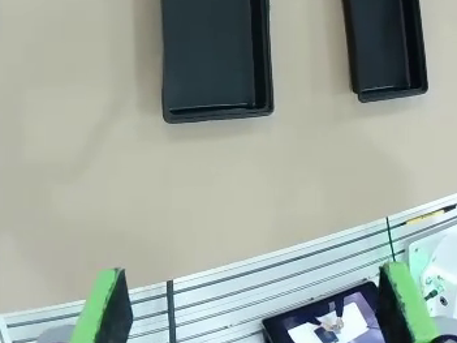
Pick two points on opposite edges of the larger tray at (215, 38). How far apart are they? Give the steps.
Actual span ≈ 13.1 cm
Edges: (162, 40), (269, 36)
Span in pixels = √((269 − 162)² + (40 − 36)²) = 107 px
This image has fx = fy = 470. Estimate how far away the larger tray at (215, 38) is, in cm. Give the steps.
Distance = focal length × actual span / span in pixels = 470 × 13.1 / 107 = 57.5 cm
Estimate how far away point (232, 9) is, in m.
0.57
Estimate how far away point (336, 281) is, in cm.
84.2
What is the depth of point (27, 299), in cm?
48.6
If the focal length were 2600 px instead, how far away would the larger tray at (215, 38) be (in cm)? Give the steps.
Distance = focal length × actual span / span in pixels = 2600 × 13.1 / 107 = 318.3 cm
